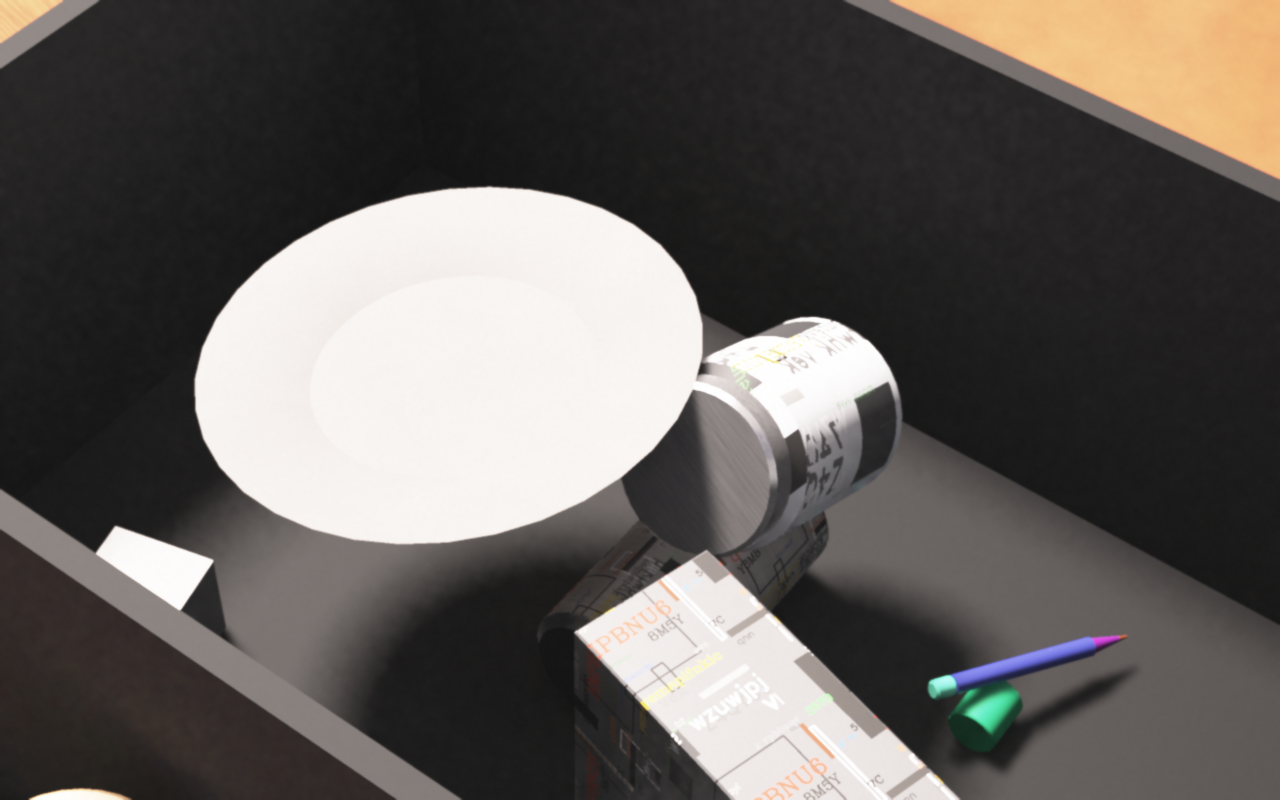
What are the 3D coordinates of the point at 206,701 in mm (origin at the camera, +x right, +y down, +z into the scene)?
(-134, 93, 713)

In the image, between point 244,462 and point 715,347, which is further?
point 715,347

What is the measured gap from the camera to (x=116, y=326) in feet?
3.340

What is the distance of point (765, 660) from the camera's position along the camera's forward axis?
0.782 m

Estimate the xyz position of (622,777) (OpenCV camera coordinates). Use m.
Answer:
(-0.006, 0.134, 0.817)

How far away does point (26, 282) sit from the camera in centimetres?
95.2

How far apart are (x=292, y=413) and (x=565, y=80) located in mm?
266

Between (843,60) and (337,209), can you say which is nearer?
(843,60)

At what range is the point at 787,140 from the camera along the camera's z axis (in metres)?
0.989

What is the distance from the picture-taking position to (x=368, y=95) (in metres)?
1.098

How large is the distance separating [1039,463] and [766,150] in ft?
0.601

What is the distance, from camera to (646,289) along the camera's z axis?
2.902 feet

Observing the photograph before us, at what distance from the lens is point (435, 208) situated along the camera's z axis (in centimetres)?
92.8

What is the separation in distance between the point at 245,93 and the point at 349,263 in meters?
0.144

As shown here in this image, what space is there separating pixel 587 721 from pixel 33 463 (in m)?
0.328

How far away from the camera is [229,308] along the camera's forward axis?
0.895 meters

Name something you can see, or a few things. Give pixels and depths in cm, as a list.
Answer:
- jar [769, 439]: 83.3 cm
- pen [1019, 666]: 93.4 cm

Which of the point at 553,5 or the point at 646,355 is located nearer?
the point at 646,355
